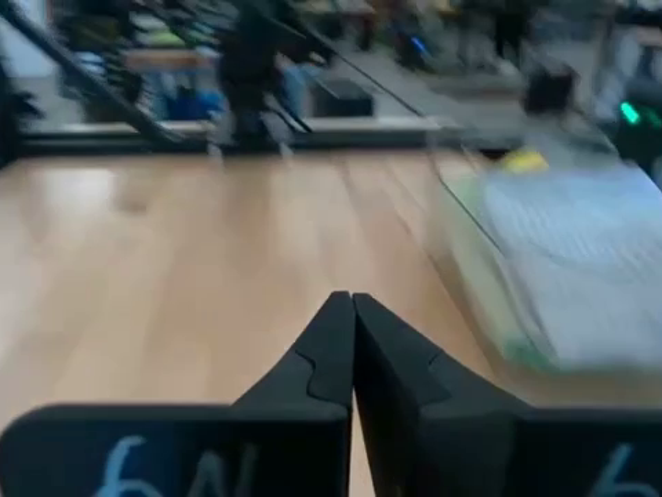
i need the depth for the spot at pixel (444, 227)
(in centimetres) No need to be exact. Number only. 39
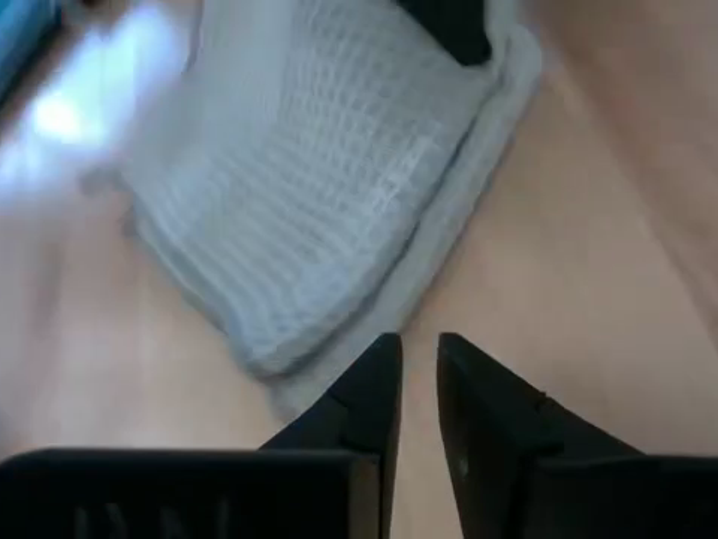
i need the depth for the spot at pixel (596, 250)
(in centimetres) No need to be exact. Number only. 13
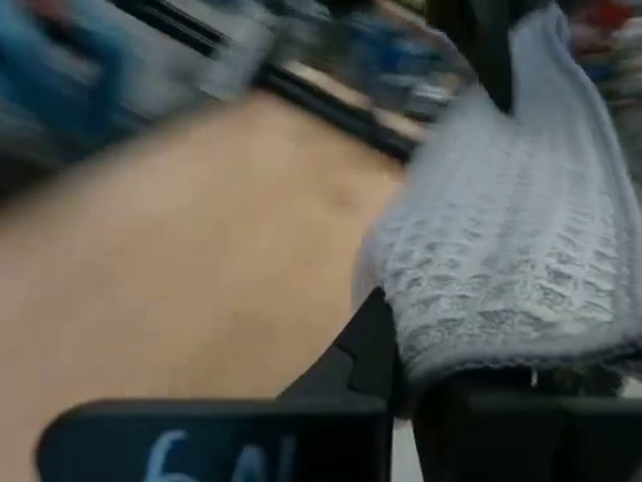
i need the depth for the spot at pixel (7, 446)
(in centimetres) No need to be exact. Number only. 25
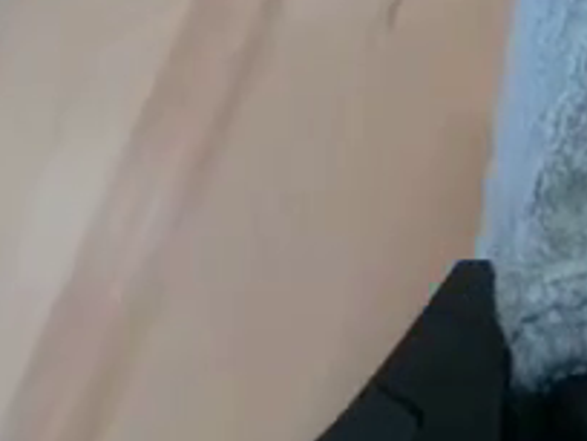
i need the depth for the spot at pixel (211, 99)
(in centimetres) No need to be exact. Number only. 21
